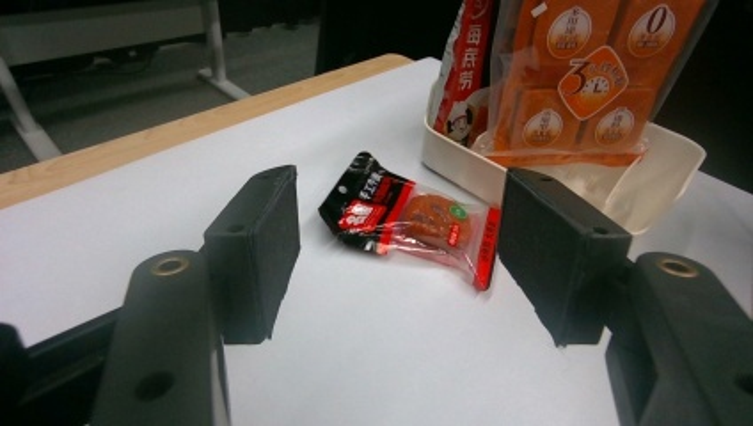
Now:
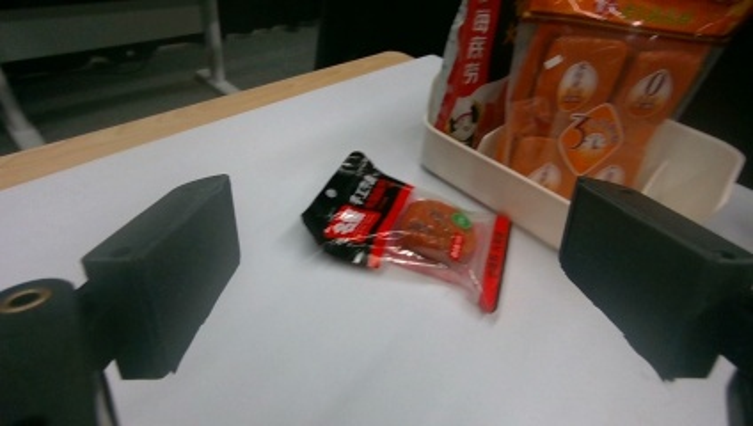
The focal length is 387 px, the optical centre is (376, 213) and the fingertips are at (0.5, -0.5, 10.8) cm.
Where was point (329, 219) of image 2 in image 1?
[342, 212]
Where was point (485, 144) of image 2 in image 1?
[479, 141]
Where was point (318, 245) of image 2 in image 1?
[333, 235]
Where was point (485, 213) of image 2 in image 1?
[480, 206]
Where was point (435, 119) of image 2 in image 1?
[434, 122]
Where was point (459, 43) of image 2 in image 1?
[454, 54]
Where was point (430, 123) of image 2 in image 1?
[429, 125]
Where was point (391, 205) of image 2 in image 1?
[396, 199]
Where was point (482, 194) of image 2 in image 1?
[476, 188]
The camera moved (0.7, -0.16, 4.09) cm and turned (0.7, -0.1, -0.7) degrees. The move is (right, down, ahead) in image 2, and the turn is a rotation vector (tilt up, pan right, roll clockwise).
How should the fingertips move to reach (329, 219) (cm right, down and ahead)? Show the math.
Match in image 1: (342, 212)
Lens distortion: small
With the camera's turn undone = (342, 212) rotated by (-0.7, 0.1, 0.7) degrees = (343, 216)
Disparity in x = 343 - 329 = 14 px
Pixels from centre = 343 - 376 = -33 px
Depth = (focal length × move right - pixels from centre × move ahead) / disparity = (387 × 0.7 - (-33) × 4.09) / 14 = (270.9 - (-134.97)) / 14 = 405.87 / 14 = 29.0 cm
Right of the camera = (x - centre x) × depth / focal length = (329 - 376) × 29.0 / 387 = -3.5 cm
Down from the camera = (y - centre y) × depth / focal length = (219 - 213) × 29.0 / 387 = 0.4 cm
Offset = (right, down, depth) - fingertips = (-3.5, 0.4, 29.0) - (0.5, -0.5, 10.8) = (-4.0, 0.9, 18.2) cm
Between the fingers? no
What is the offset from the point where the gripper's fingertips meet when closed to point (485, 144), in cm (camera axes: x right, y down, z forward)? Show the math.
Match in image 1: (479, 141)
Lens distortion: small
With the camera's turn undone = (479, 141) rotated by (-0.7, 0.1, 0.7) degrees = (480, 147)
Disparity in x = 480 - 485 = -5 px, too small to triangulate
Depth ≈ 32.9 cm
Right of the camera = (x - centre x) × depth / focal length = (485 - 376) × 32.9 / 387 = 9.3 cm
Down from the camera = (y - centre y) × depth / focal length = (144 - 213) × 32.9 / 387 = -5.9 cm
Offset = (right, down, depth) - fingertips = (9.3, -5.9, 32.9) - (0.5, -0.5, 10.8) = (8.8, -5.4, 22.1) cm
Between the fingers? no
